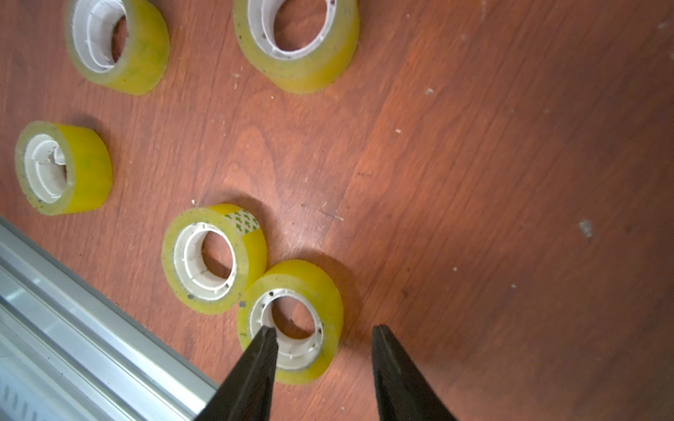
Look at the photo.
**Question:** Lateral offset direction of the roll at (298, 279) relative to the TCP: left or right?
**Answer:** left

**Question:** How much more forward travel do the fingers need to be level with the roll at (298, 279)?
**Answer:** About 1.3 centimetres, forward only.

